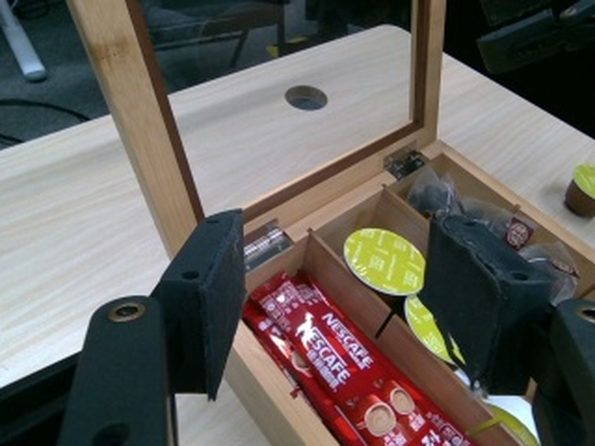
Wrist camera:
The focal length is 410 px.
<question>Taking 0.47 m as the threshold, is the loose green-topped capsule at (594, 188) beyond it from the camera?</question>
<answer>No.</answer>
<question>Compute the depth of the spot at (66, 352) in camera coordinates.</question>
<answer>26.2 cm.</answer>
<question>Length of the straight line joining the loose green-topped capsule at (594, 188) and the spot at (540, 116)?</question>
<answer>16.9 cm.</answer>
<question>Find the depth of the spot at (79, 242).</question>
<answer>31.5 cm.</answer>
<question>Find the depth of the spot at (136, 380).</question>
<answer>5.4 cm.</answer>
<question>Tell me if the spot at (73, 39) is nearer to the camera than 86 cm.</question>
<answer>No.</answer>
